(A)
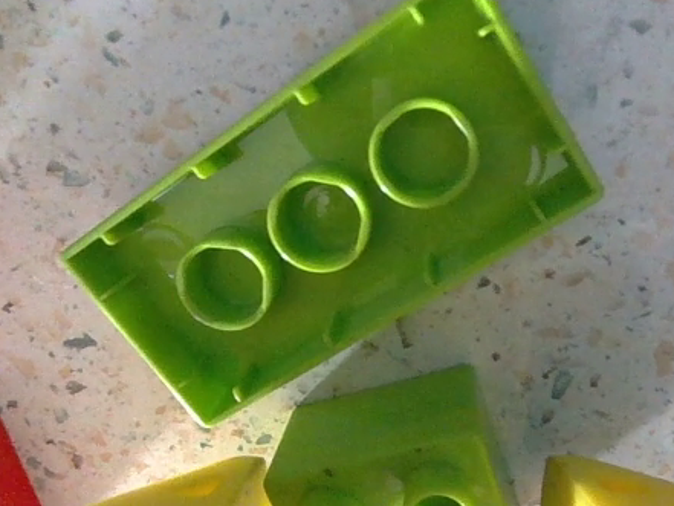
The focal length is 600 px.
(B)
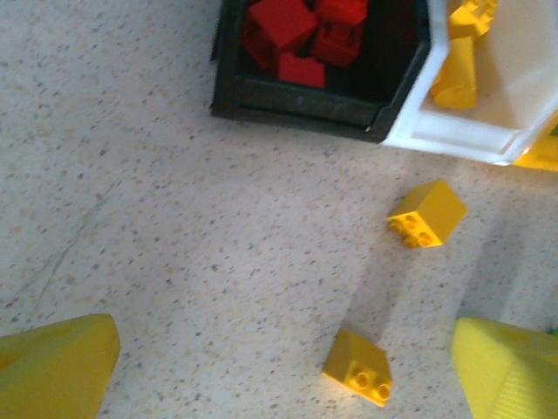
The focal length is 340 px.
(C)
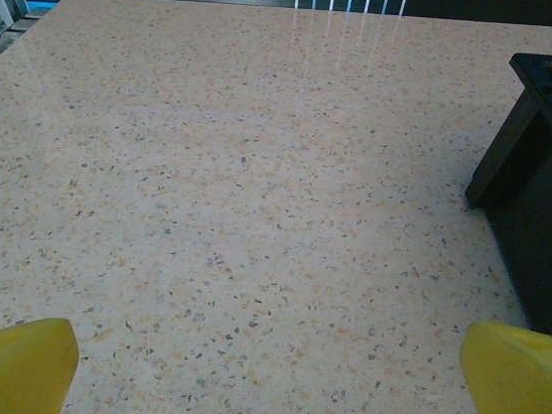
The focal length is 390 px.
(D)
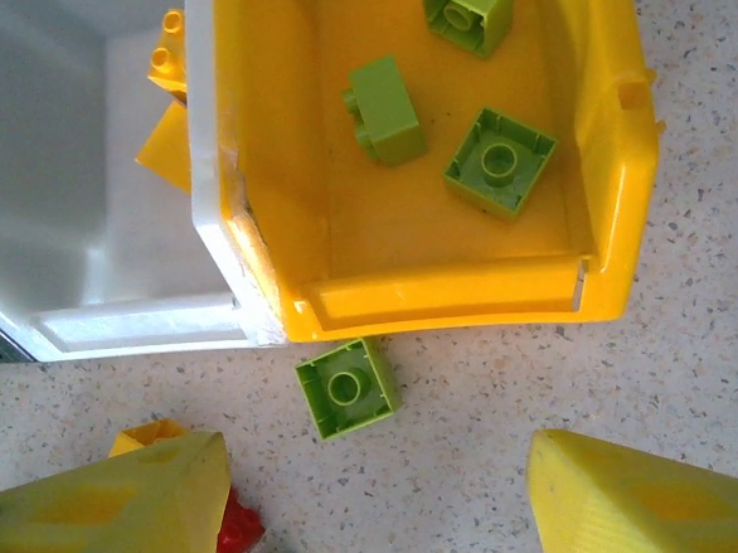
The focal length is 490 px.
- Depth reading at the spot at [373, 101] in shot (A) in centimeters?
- roughly 7.5 centimetres
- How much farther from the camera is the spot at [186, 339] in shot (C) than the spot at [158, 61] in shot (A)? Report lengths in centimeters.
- 8.5 centimetres
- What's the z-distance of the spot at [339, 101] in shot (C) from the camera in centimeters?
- roughly 30.0 centimetres
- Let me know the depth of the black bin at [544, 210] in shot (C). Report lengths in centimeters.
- roughly 18.0 centimetres
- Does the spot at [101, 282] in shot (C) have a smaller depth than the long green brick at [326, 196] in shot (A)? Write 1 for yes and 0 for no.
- 0
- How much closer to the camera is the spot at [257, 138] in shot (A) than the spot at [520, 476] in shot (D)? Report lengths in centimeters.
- 11.5 centimetres
